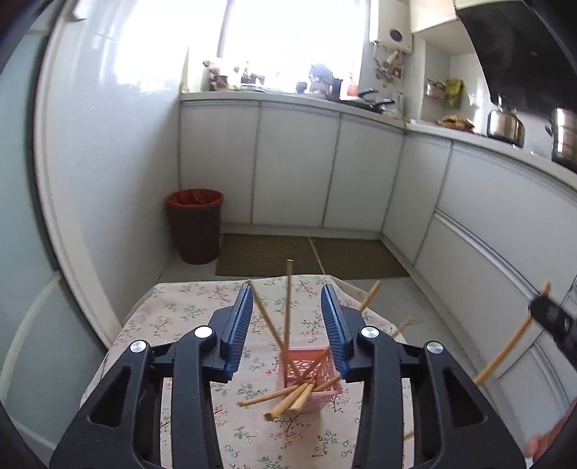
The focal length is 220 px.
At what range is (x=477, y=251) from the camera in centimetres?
60.2

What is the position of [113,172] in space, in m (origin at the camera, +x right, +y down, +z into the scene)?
(-0.489, -0.177, 0.459)

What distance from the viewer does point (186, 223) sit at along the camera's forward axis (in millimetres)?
859

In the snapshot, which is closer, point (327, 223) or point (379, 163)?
point (379, 163)

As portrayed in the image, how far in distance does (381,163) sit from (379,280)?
24.86 inches

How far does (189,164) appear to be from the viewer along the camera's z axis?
39.39 inches

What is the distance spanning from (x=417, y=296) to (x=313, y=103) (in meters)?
1.06

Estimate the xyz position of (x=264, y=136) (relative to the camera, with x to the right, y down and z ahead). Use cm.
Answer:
(-11.7, -47.6, 98.8)

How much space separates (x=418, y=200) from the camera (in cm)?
97.2

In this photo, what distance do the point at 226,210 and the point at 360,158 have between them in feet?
2.52

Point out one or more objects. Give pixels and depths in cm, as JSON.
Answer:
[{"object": "pink slotted basket", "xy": [313, 379], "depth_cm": 26.6}, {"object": "brown bin", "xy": [197, 226], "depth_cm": 87.6}, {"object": "floral tablecloth", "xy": [188, 318], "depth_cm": 40.2}]

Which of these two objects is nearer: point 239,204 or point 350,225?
point 239,204

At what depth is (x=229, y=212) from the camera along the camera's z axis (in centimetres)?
116.2

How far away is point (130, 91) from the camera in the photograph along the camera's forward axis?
42.4 centimetres

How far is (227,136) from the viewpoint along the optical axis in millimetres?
963

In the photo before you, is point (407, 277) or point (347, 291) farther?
point (407, 277)

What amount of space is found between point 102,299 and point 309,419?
0.42 m

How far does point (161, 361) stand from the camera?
6.3cm
